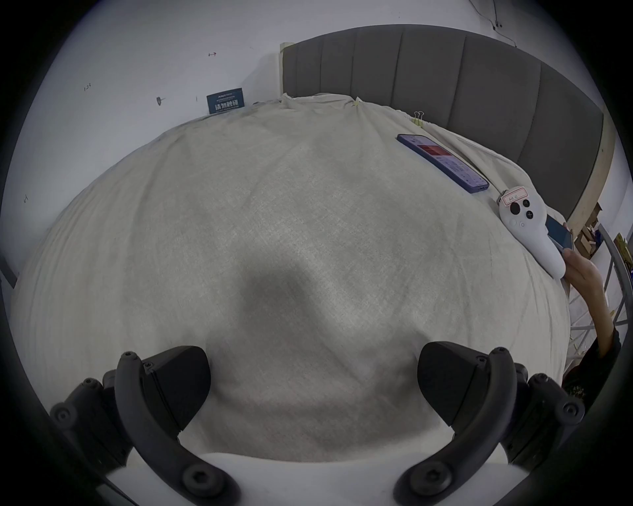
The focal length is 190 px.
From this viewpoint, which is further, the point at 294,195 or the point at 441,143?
the point at 441,143

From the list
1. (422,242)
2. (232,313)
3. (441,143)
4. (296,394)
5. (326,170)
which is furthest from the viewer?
(441,143)

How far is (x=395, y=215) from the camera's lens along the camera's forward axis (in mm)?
138

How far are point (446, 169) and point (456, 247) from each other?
15.4 cm

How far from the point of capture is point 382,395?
0.066 meters

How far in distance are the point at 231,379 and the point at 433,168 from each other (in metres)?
0.294

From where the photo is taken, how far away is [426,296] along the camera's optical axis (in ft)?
0.317

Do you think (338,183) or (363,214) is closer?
(363,214)

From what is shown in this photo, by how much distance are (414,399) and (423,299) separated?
5.6 cm

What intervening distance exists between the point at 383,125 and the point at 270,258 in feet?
1.108

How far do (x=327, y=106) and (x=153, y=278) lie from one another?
537mm

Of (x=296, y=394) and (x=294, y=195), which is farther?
(x=294, y=195)

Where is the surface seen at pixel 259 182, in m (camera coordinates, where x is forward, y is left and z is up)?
(0.159, 0.053, 0.065)

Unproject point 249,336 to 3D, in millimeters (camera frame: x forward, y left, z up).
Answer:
(83, 33, -41)

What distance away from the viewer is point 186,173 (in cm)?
18.4

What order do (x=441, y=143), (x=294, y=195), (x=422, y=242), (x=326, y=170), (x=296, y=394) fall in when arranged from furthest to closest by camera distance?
1. (x=441, y=143)
2. (x=326, y=170)
3. (x=294, y=195)
4. (x=422, y=242)
5. (x=296, y=394)

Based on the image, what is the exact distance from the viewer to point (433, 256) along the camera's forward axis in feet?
0.377

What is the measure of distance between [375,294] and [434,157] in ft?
0.810

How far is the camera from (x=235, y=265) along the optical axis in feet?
0.352

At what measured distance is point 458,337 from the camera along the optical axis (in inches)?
3.16

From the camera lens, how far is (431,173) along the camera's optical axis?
193 millimetres

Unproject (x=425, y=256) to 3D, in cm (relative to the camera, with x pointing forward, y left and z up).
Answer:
(11.5, -7.4, -0.2)

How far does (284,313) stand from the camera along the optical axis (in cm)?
9.1
